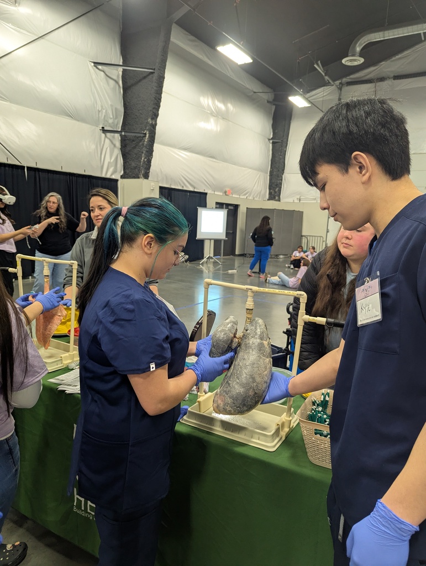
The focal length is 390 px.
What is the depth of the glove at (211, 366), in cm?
133.0
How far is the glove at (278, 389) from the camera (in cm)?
130.0
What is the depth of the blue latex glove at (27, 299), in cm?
178.0
